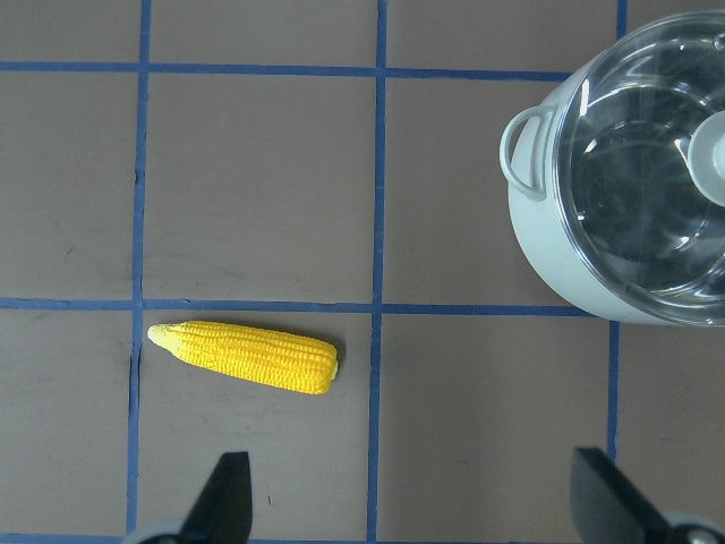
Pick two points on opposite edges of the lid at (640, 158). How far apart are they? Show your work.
True span ≈ 21.2 cm
Opposite edges: (640, 30), (640, 308)
Span in pixels = 308 - 30 = 278 px
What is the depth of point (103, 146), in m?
0.53
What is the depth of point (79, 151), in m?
0.53
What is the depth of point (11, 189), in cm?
52.7
